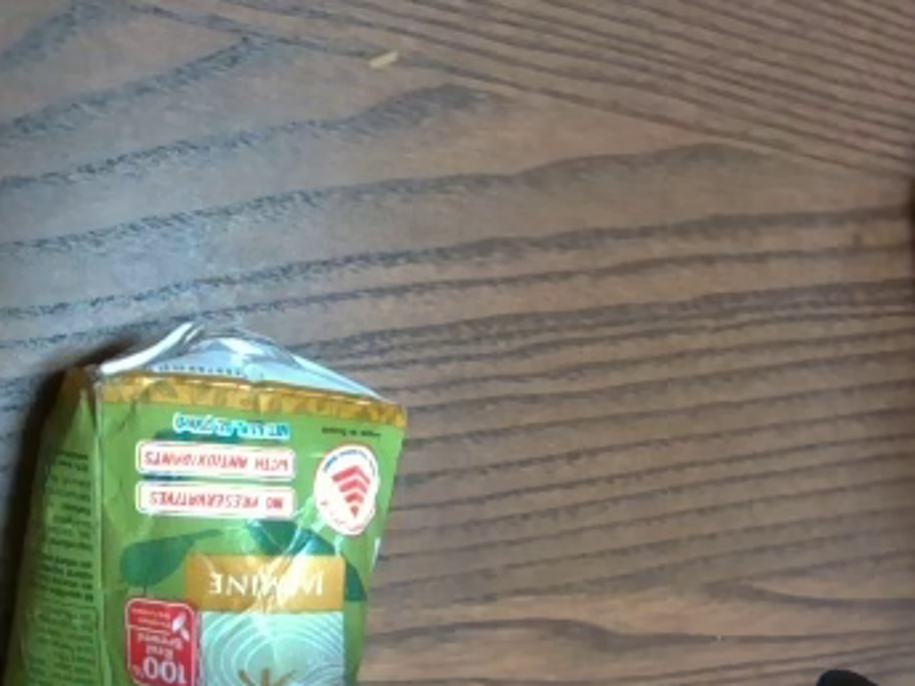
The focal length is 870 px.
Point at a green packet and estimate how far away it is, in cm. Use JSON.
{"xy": [216, 466], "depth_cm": 13.1}
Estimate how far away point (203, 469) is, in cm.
13.1
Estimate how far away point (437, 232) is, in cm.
19.8
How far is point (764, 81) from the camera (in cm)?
24.0
